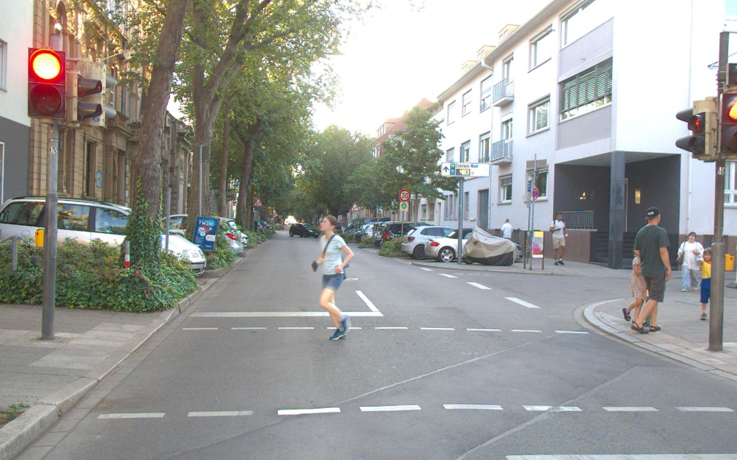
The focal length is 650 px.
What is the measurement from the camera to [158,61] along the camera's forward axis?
431 inches

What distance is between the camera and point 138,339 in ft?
26.3

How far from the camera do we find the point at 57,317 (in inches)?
346

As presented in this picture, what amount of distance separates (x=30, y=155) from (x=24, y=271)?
1279cm

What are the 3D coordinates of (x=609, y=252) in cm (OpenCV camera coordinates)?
(932, 85, 2521)

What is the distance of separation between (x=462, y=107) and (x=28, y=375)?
134ft

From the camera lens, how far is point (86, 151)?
26.7 meters

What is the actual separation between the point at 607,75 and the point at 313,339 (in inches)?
788

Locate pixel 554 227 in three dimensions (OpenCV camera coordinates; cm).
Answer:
(700, -8, 2444)

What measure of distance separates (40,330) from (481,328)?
19.2ft

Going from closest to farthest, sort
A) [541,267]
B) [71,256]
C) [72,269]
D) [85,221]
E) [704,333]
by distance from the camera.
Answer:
[704,333]
[72,269]
[71,256]
[85,221]
[541,267]

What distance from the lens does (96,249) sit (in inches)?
493

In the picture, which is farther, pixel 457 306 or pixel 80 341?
pixel 457 306

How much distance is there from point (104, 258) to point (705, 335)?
1015cm

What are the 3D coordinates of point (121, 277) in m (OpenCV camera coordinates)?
(-3.80, 0.71, 10.04)

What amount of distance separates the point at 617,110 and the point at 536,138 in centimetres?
753

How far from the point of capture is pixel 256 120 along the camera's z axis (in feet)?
98.8

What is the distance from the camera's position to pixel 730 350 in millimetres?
8213

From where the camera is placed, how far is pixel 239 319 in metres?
10.00

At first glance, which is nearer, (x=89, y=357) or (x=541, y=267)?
(x=89, y=357)

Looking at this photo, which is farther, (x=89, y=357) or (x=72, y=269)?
(x=72, y=269)

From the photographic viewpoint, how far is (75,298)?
9840 millimetres

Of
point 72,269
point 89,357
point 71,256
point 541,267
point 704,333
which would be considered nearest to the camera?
point 89,357
